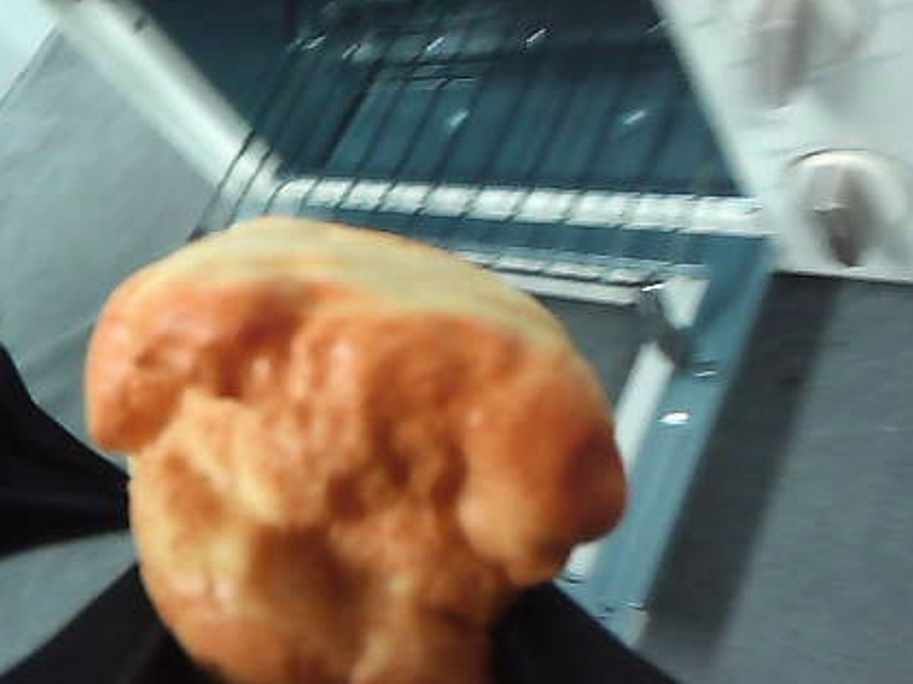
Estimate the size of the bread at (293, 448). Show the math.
Real size ≈ 4.3 cm
Edges: (97, 324), (516, 590)
Size in the image = √((516 − 97)² + (590 − 324)²) = 496 px
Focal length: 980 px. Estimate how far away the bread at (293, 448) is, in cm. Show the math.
Depth = focal length × real size ÷ size in the image = 980 × 4.3 ÷ 496 = 8.5 cm
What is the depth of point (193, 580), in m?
0.08
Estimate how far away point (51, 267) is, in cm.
72.0
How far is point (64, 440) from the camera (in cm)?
34.9
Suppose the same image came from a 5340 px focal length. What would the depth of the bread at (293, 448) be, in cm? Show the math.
Depth = focal length × real size ÷ size in the image = 5340 × 4.3 ÷ 496 = 46.3 cm
